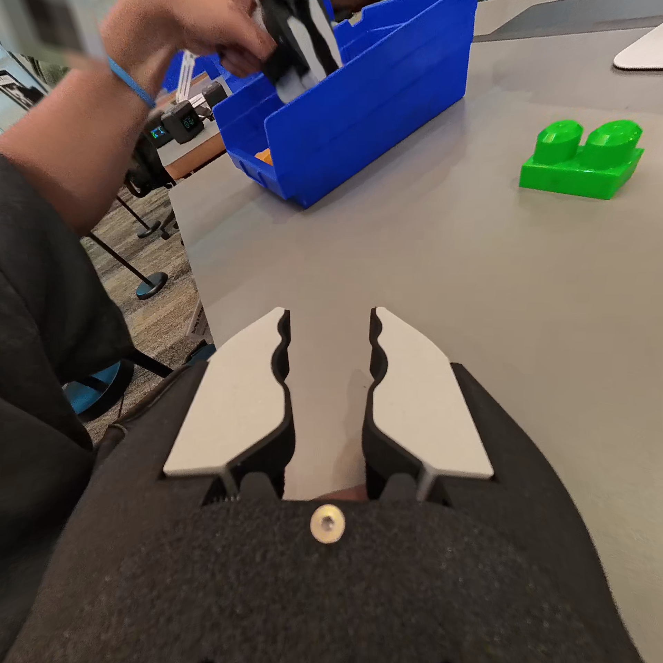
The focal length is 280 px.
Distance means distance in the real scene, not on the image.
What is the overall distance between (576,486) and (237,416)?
0.490 feet

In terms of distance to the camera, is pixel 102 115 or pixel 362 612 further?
pixel 102 115

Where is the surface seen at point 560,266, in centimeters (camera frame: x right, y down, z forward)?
(15.2, -4.3, 18.5)

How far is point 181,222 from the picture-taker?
1.539 feet

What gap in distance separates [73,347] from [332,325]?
0.961 ft

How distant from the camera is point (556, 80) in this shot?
1.025ft

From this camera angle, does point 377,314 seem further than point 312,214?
No

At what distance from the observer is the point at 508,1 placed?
0.517m

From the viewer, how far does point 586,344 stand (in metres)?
0.153

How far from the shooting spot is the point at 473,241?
0.223 metres

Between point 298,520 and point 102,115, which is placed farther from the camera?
point 102,115

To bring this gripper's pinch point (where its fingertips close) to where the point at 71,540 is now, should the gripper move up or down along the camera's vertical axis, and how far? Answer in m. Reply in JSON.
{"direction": "down", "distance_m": 0.047}

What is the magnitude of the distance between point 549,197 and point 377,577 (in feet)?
0.932

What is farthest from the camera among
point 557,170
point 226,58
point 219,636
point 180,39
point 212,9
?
point 226,58

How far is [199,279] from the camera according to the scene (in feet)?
1.124

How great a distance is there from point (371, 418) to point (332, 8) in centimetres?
117.8

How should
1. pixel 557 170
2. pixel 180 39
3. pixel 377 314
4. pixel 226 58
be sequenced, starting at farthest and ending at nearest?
pixel 226 58 → pixel 180 39 → pixel 557 170 → pixel 377 314

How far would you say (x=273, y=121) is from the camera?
264mm

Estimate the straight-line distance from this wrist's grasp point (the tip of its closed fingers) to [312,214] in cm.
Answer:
23.4

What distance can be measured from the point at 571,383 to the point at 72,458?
1.224 ft

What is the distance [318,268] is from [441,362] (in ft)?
0.659

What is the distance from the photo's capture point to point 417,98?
331 millimetres

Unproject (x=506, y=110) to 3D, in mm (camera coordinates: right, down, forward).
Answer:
(197, -249, 313)

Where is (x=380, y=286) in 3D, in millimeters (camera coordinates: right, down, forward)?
(41, -37, 231)

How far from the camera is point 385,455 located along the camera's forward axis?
0.230ft

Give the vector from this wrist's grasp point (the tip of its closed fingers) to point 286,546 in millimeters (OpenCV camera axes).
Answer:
(-7, 45, -97)

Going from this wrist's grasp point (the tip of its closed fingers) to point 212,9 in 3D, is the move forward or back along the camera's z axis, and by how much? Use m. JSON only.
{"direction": "forward", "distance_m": 0.136}
